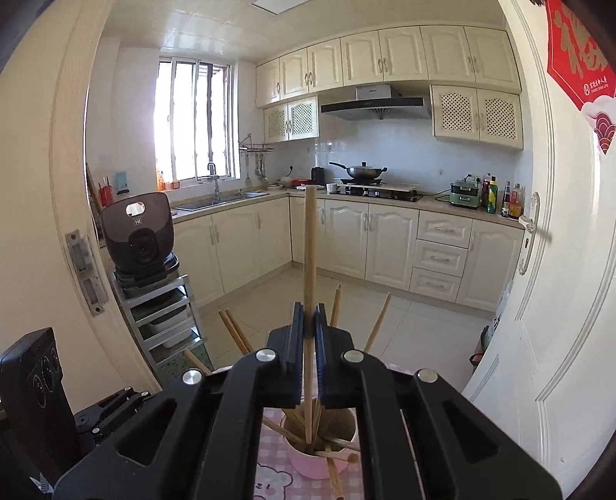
From where the picture was taken, the spot at (221, 276) is about 1.7 metres away.
The z-distance from the camera to the spot at (125, 287) is 0.7 metres.
The estimated depth of the spot at (172, 178) from the camera is 1.8 metres.
In camera coordinates, the spot at (162, 164) has a depth of 1.7 metres.
Comparing the spot at (239, 298) and the spot at (330, 382), the more distant object is the spot at (239, 298).
The picture puts the spot at (418, 355) at a depth of 1.2 metres.
The straight-line distance between the spot at (418, 355) and the spot at (162, 164) is 2.4 metres.
